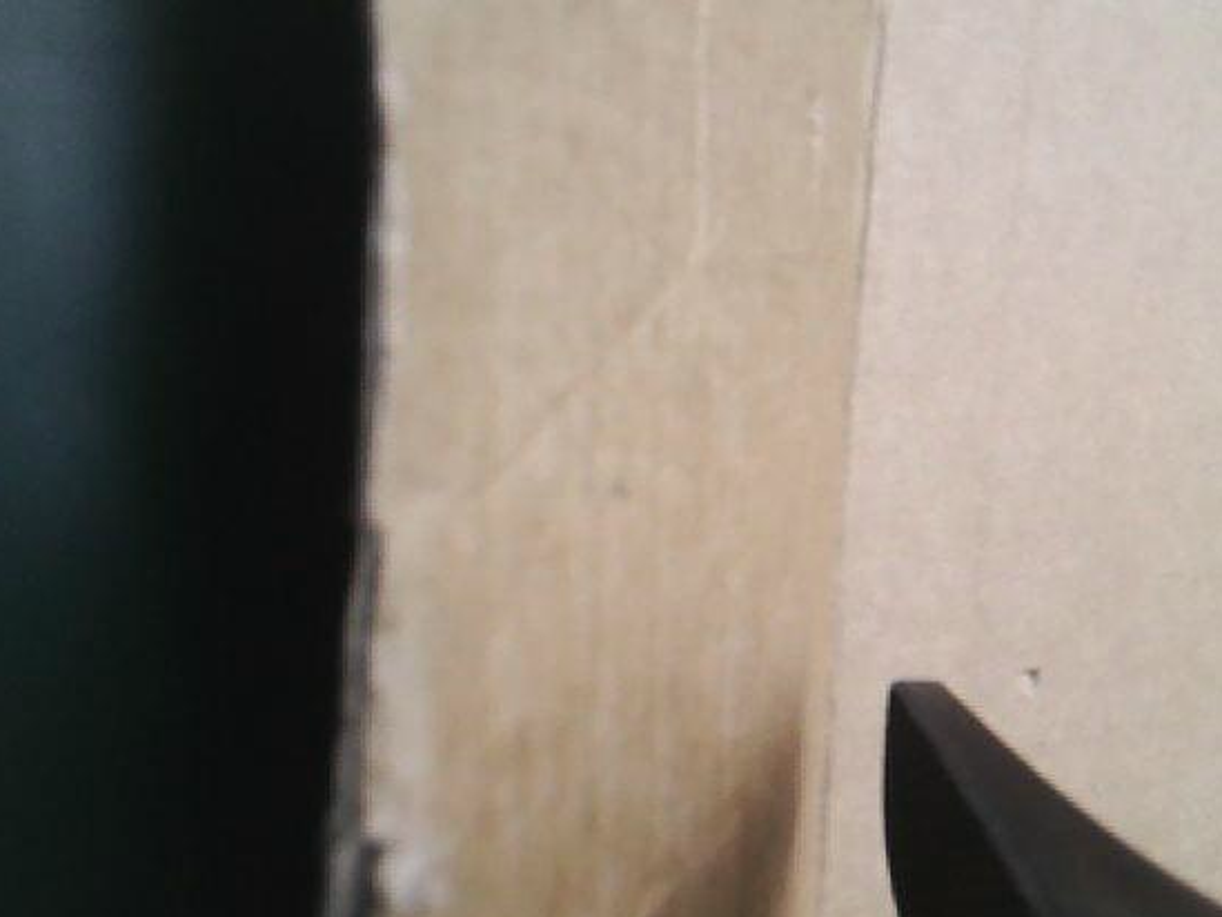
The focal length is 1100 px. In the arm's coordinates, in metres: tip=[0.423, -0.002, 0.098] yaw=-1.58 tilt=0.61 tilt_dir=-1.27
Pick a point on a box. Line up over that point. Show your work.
Box: pixel (1100, 334)
Where the gripper would land: (618, 714)
Offset right in the image ≈ 0.095 m
Offset up in the image ≈ 0.041 m
Image right, in the arm's axes = (cos(yaw), sin(yaw)) = (cos(-1.58), sin(-1.58)) = (-0.009, -1.000)
Image up, in the arm's axes = (-sin(yaw), cos(yaw)) = (1.000, -0.009)
Move = offset right · image right + offset up · image up = 0.095 · (-0.009, -1.000) + 0.041 · (1.000, -0.009) = (0.040, -0.095) m
Target = tip + move = (0.423, -0.002) + (0.040, -0.095) = (0.463, -0.097) m
Length of the move = √(0.040² + (-0.095)²) = 0.103 m
Lined up to begin with (within 0.02 m)? 0.103 ≥ 0.02, so no
